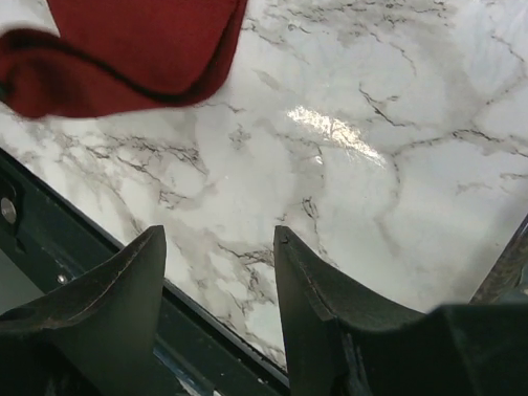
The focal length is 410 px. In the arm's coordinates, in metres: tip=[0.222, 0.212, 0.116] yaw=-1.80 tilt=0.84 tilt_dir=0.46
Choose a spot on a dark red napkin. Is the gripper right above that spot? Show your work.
Dark red napkin: at (147, 1)
Going straight down, the gripper lands at: (331, 176)
Gap right in the picture ≈ -0.131 m
Gap up in the picture ≈ 0.103 m
Picture right, in the arm's axes = (cos(yaw), sin(yaw)) = (cos(-1.80), sin(-1.80)) = (-0.227, -0.974)
Picture up, in the arm's axes = (-sin(yaw), cos(yaw)) = (0.974, -0.227)
Move = gap right * picture right + gap up * picture up = -0.131 * (-0.227, -0.974) + 0.103 * (0.974, -0.227) = (0.130, 0.104) m
Target = tip + move = (0.222, 0.212) + (0.130, 0.104) = (0.352, 0.316) m
Length of the move = sqrt(0.130^2 + 0.104^2) = 0.166 m
Lined up (within 0.02 m)? 0.166 >= 0.02, so no
